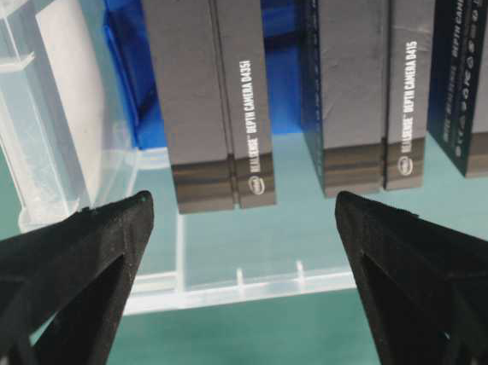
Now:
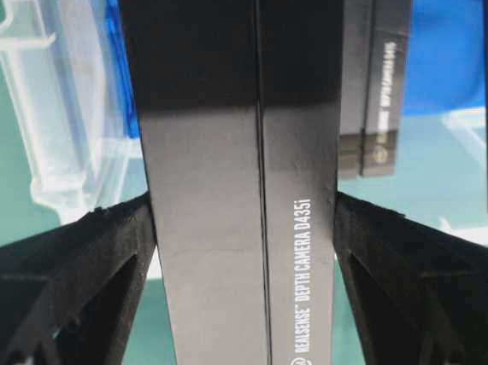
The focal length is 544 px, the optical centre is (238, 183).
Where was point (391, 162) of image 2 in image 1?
[420, 173]
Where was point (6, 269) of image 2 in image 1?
on the gripper
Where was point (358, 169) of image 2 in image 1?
[382, 182]
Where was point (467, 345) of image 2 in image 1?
on the gripper
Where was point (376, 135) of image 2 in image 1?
[401, 144]
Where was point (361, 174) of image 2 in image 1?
[385, 188]
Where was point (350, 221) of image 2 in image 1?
on the gripper
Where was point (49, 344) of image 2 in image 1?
on the gripper
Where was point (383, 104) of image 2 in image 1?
[408, 111]
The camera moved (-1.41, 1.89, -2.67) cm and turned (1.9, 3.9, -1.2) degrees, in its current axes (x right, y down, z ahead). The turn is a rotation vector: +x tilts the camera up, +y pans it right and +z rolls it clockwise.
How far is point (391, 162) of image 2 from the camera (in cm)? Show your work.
Match in image 1: (420, 173)
Lens distortion: small
With the camera's turn undone = (420, 173) rotated by (-1.9, -3.9, 1.2) degrees = (380, 194)
Shift in y = 194 − 162 = 32 px
Pixels from centre = 194 − 183 = 11 px
Depth = (focal length × move down − pixels from centre × move ahead) / shift = (544 × 1.89 − 11 × (-2.67)) / 32 = (1028.16 − (-29.37)) / 32 = 1057.53 / 32 = 33.0 cm
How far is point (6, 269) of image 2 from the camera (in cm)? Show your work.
Match in image 1: it moves with the camera, so can't triangulate
Estimated depth ≈ 9.7 cm
